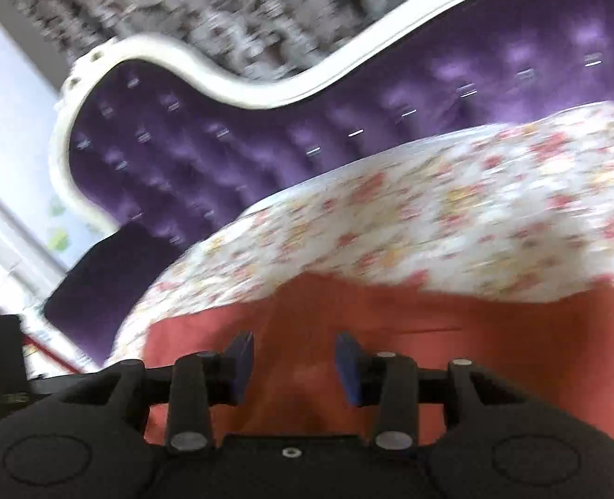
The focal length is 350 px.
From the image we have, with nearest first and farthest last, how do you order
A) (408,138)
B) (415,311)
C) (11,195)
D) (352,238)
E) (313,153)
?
(415,311) → (352,238) → (408,138) → (313,153) → (11,195)

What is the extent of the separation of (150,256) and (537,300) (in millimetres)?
785

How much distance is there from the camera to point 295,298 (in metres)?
0.370

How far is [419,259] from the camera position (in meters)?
0.327

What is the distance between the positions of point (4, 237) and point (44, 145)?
11.56 inches

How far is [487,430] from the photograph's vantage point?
0.054 metres

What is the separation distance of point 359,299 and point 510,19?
384 millimetres

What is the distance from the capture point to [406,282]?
0.315 m

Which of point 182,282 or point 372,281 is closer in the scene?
point 372,281

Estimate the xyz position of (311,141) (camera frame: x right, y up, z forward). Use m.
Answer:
(0.010, 0.194, 0.604)

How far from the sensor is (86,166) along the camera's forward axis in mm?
724

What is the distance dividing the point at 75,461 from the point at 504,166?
16.32 inches

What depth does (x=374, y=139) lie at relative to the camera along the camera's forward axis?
1.751ft

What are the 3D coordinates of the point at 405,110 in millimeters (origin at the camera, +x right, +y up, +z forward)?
(145, 203, 468)

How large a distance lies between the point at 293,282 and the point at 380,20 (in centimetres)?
39.5

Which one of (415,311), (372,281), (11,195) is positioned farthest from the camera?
(11,195)

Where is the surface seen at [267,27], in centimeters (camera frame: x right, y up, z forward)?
(-7.1, 42.7, 56.9)

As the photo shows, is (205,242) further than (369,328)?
Yes

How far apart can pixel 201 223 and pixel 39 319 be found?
2.624 ft

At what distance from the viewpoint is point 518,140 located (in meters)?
0.350

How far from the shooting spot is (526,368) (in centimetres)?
18.4

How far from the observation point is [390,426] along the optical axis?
0.060 metres

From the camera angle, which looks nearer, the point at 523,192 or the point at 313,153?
the point at 523,192
